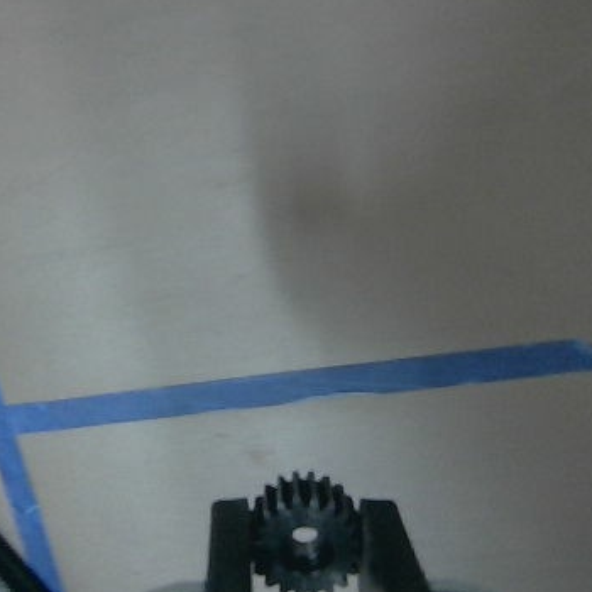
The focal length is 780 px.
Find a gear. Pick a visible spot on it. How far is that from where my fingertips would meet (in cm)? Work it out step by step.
Where the fingertips would meet: at (303, 548), depth ≈ 16.0 cm
Gear: at (308, 535), depth ≈ 14.2 cm
Forward = object depth − fingertip depth = 14.2 − 16.0 = -1.8 cm
Right of the fingertips ≈ -0.1 cm
Down from the fingertips ≈ -0.9 cm
Straight-line distance = √(forward² + right² + down²) = √((-1.8)² + (-0.1)² + (-0.9)²) = 2.0 cm
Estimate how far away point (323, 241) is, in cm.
20.8
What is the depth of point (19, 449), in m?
0.238
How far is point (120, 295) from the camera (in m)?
0.221
